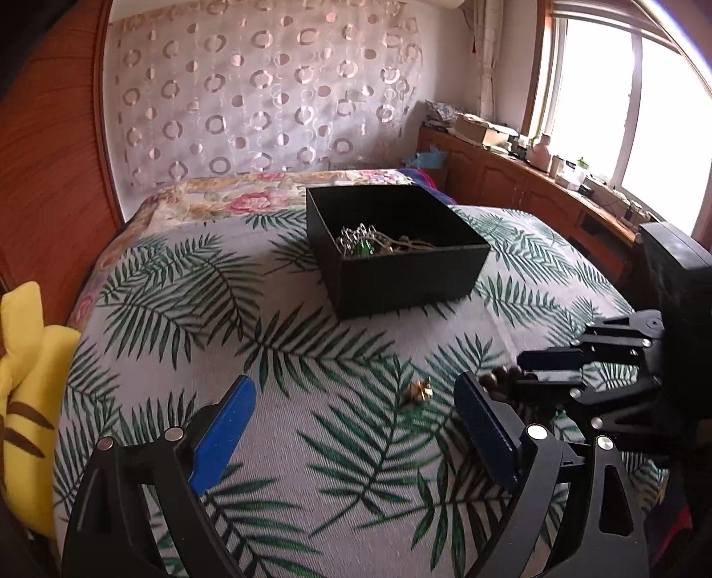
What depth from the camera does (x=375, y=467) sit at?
0.130 metres

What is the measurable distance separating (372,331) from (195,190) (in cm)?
123.9

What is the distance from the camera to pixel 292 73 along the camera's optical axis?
4.413 feet

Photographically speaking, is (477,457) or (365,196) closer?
(477,457)

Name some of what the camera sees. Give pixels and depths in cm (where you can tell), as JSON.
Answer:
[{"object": "yellow plush toy", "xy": [26, 378]}, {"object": "floral blanket", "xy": [249, 195], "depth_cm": 105.7}, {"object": "black open box", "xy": [395, 248]}, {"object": "wooden cabinet", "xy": [534, 177], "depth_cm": 112.7}, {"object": "beads", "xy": [498, 379], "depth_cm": 16.5}, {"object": "wooden headboard", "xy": [48, 177]}]

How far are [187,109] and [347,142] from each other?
4.064ft

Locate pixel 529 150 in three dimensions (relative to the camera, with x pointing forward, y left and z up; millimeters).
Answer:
(1310, -1126, 988)

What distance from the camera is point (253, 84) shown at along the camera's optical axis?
4.297 feet

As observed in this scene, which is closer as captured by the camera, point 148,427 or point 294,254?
point 148,427

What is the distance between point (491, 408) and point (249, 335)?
0.533ft

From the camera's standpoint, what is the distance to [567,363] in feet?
0.497

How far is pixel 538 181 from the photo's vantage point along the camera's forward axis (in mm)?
1110

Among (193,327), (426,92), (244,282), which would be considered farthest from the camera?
(426,92)

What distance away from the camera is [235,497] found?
10.6 centimetres

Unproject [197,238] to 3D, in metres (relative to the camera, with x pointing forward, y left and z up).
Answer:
(0.275, 0.184, 0.074)

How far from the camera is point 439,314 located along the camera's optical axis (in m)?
0.218

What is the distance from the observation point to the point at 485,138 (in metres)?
1.378

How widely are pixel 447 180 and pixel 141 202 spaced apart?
233.4 cm
